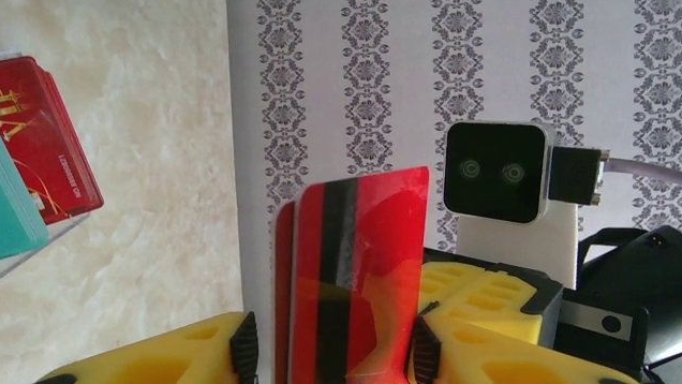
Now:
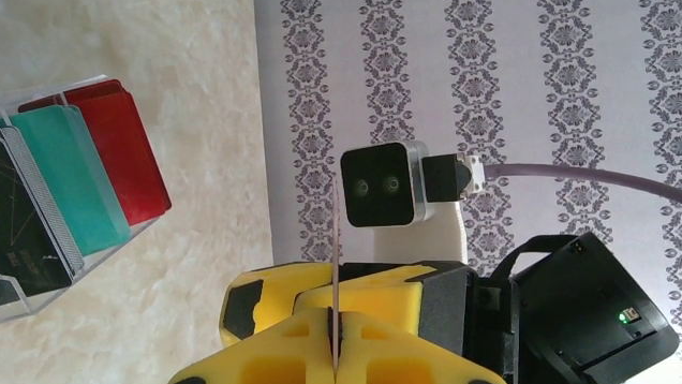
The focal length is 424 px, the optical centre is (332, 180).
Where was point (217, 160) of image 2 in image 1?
[175, 132]
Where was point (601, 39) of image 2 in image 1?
[592, 20]
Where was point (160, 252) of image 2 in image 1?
[105, 237]
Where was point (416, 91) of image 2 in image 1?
[396, 64]
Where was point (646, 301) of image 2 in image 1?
moved
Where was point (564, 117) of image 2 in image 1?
[547, 101]
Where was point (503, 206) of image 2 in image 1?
hidden
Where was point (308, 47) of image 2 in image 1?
[282, 9]
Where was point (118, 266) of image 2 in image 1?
[53, 256]
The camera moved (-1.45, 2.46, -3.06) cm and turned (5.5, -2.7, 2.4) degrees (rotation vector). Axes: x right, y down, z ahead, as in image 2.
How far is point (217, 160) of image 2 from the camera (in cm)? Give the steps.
Same point in image 1: (175, 132)
Lens distortion: small
Without the rotation = (175, 132) rotated by (-5.5, 2.7, -2.4) degrees = (197, 179)
Parallax in x = 197 - 217 = -20 px
Pixels from centre = 197 - 332 = -135 px
Depth = (focal length * move right - pixels from centre * move ahead) / parallax = (424 * (-1.45) - (-135) * (-3.06)) / (-20) = (-614.8 - 413.1) / (-20) = -1027.9 / (-20) = 51.4 cm
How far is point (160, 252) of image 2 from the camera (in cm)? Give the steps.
Same point in image 1: (105, 237)
Lens distortion: small
Without the rotation = (105, 237) rotated by (-5.5, 2.7, -2.4) degrees = (130, 286)
Parallax in y = 286 - 252 = 34 px
Pixels from centre = 286 - 180 = 106 px
Depth = (focal length * move down - pixels from centre * move ahead) / parallax = (424 * 2.46 - 106 * (-3.06)) / 34 = (1043.04 - (-324.36)) / 34 = 1367.4 / 34 = 40.2 cm
